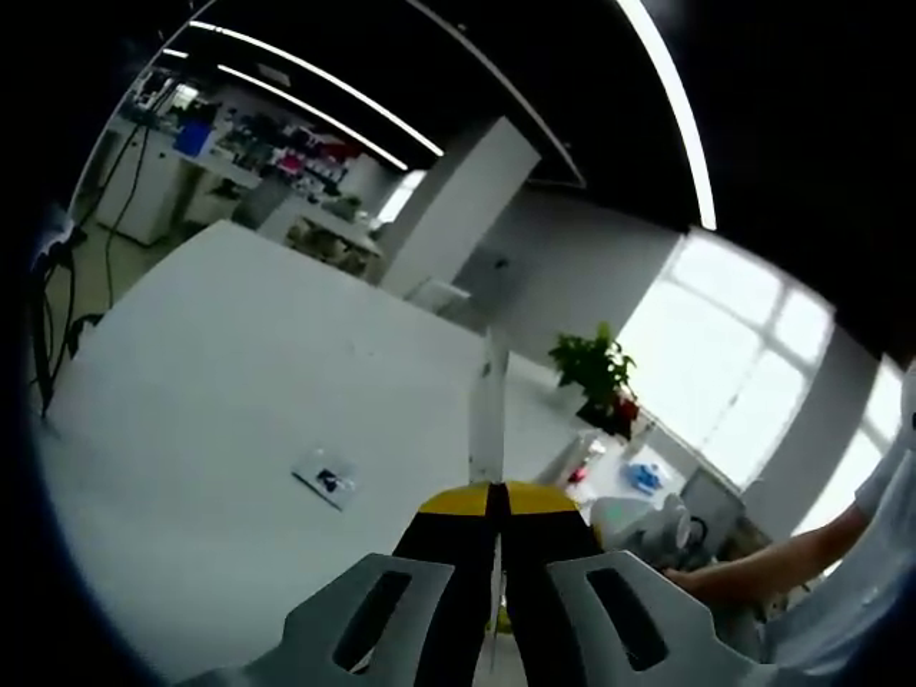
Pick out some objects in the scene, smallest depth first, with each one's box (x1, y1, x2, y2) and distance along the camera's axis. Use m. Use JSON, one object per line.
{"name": "blue plastic object", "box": [623, 464, 661, 495], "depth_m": 0.804}
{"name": "green potted plant", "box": [548, 322, 638, 439], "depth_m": 1.108}
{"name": "white pillar", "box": [381, 117, 540, 296], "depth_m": 2.546}

